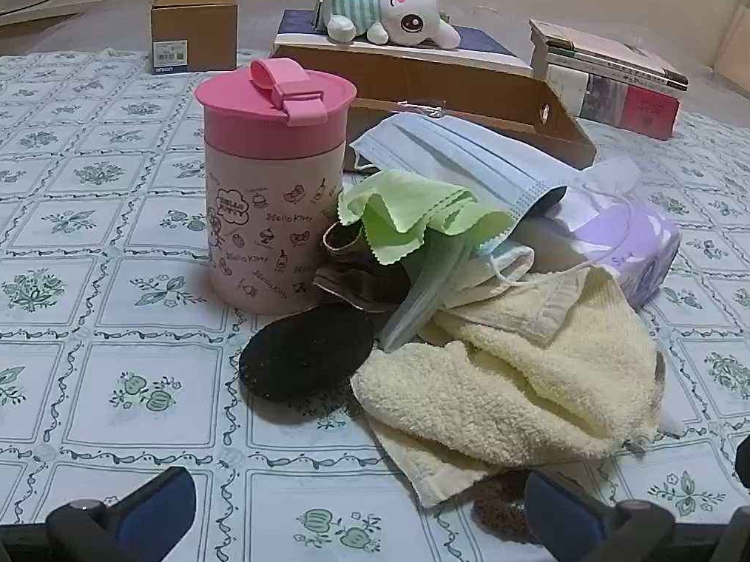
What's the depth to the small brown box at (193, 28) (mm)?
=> I'd estimate 646 millimeters.
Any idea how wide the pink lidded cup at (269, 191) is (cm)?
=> Looks like 7.7 centimeters.
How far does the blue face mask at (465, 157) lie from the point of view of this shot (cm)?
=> Approximately 33.0 centimeters.
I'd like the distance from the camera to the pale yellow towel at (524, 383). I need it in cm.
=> Somewhere near 27.1 centimeters.
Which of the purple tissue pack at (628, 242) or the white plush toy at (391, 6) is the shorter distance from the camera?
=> The purple tissue pack is closer.
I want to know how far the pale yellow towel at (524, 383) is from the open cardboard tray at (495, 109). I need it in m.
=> Roughly 0.484 meters.
